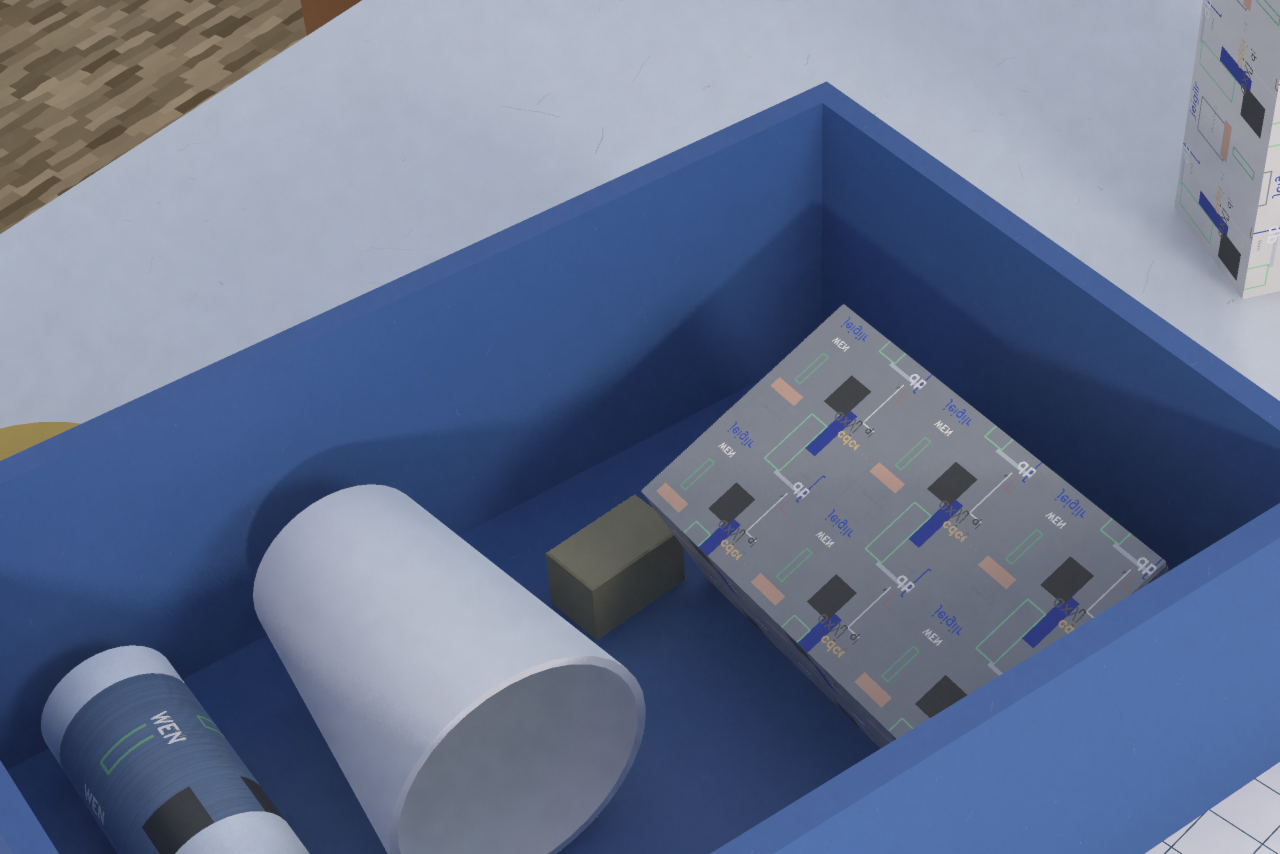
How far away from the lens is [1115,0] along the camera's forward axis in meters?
1.06

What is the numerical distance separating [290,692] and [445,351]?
5.07 inches

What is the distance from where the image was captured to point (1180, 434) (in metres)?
0.71

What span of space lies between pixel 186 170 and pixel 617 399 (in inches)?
11.04

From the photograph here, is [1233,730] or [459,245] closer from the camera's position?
[1233,730]

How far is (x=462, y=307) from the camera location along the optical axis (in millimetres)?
753

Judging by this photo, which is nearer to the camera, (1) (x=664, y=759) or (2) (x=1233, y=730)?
(2) (x=1233, y=730)

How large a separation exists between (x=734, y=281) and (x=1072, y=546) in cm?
20.4

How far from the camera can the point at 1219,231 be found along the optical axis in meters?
0.90

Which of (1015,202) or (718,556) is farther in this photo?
(1015,202)

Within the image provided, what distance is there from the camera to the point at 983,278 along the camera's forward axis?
0.76 metres

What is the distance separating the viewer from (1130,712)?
640 mm

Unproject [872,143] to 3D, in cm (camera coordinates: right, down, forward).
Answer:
(8.2, -10.0, 78.6)

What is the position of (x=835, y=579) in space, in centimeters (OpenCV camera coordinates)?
(6.1, 4.8, 69.8)

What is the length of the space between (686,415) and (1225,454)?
23.1cm

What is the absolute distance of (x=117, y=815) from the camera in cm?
68.4

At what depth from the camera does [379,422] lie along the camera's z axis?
2.493ft
